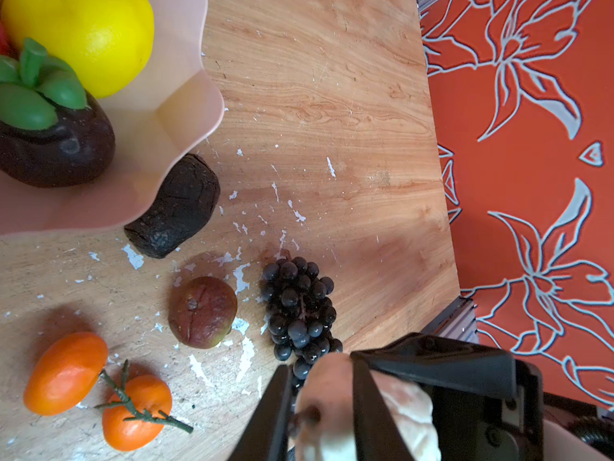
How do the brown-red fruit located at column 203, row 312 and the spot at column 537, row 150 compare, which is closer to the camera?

the brown-red fruit located at column 203, row 312

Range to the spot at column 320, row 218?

approx. 36.1 centimetres

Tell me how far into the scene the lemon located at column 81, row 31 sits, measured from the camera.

approx. 15.8 centimetres

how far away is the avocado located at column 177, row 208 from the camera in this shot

approx. 20.0 centimetres

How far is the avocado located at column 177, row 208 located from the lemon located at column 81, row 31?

approx. 10.8 centimetres

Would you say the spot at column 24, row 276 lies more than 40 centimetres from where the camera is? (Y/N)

N

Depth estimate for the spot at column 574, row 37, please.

approx. 47.4 centimetres

